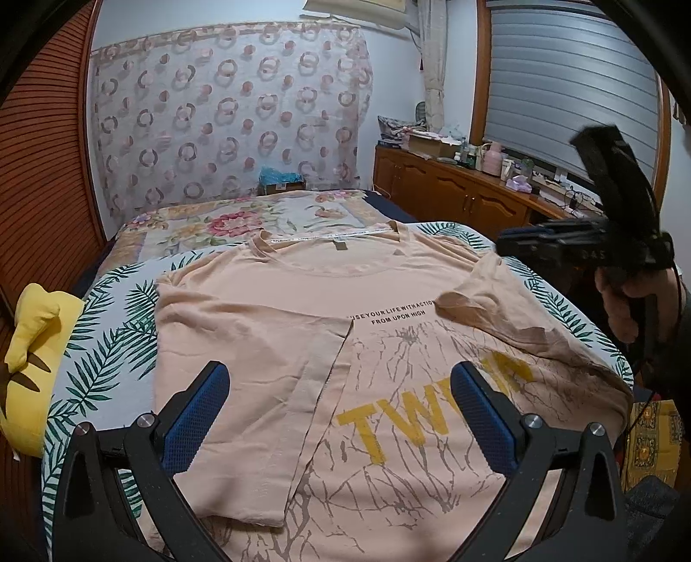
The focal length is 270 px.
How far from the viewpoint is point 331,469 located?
137 mm

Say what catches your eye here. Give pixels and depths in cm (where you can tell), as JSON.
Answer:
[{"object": "yellow plush toy", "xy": [31, 345]}, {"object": "peach T-shirt", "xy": [302, 294], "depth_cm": 27.4}, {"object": "wooden cabinet", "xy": [454, 193], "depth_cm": 145.0}, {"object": "floral bedspread", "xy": [259, 221], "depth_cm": 109.5}]

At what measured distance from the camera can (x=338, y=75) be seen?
1.544m

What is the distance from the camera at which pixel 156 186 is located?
151.6cm

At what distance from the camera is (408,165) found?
175.4cm

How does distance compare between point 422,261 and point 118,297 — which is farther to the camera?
point 422,261

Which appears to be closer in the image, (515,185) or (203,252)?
(203,252)

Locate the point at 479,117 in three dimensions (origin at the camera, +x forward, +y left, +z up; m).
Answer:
(1.436, -1.018, 1.262)

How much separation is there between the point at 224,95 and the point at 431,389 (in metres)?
2.054

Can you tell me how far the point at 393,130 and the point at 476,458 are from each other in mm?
2196

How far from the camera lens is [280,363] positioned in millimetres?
199

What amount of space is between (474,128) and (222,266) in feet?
6.567

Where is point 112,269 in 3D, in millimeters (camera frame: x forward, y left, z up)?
(651, 753, 75)

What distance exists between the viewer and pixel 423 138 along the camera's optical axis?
155.0 cm

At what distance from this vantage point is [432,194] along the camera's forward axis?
161.1cm

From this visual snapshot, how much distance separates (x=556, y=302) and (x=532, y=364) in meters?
0.188

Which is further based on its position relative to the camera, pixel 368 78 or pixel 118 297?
pixel 368 78

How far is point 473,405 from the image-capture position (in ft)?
0.280
